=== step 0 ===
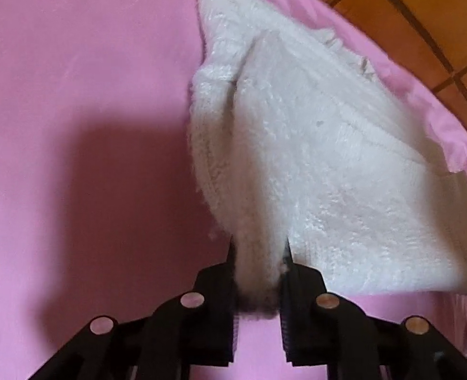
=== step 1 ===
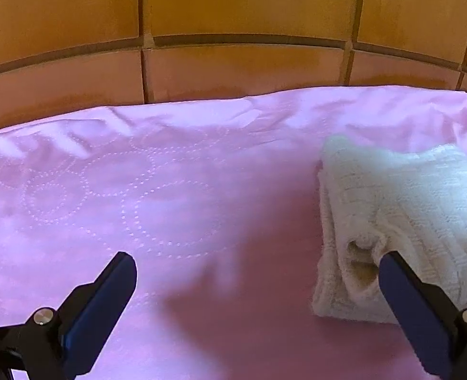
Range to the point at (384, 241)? Roughly 7.7 in from the viewpoint.
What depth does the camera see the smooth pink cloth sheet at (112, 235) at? Approximately 11.9 in.
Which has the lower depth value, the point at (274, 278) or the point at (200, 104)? The point at (274, 278), I think.
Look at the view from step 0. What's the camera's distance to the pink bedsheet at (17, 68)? It's 5.1 in away.
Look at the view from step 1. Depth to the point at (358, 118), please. Depth: 18.9 in.
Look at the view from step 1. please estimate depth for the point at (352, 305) I'd say 8.0 in.
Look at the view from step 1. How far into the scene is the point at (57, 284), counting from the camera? Its depth is about 9.7 in.
